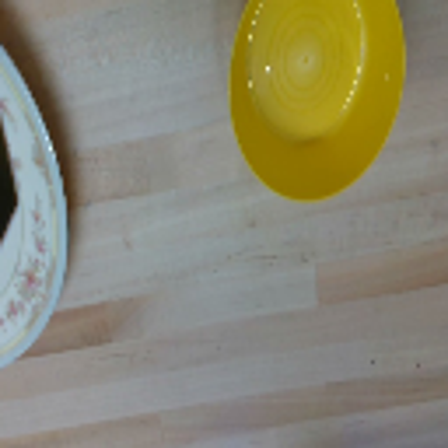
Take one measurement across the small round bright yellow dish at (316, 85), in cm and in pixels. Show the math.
Physical size ≈ 11.7 cm
Opposite edges: (232, 99), (400, 99)
Size in the image = 400 - 232 = 168 px
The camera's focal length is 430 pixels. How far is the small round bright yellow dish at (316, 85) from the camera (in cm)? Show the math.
Distance from the camera = focal length * physical size / size in the image = 430 * 11.7 / 168 = 29.9 cm
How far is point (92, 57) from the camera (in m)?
0.32
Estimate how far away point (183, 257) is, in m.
0.38
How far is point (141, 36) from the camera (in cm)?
31.6
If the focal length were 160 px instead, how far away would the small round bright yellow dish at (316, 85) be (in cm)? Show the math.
Distance from the camera = focal length * physical size / size in the image = 160 * 11.7 / 168 = 11.1 cm
